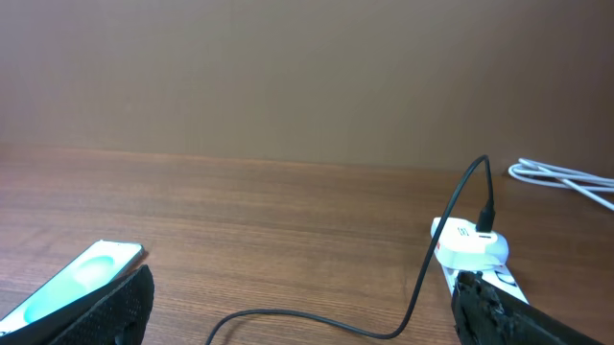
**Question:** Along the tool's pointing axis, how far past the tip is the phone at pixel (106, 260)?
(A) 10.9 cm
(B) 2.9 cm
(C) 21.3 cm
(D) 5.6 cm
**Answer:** C

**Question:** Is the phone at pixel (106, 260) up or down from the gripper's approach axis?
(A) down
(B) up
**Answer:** A

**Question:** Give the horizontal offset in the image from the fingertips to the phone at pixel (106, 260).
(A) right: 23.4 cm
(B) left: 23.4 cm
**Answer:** B

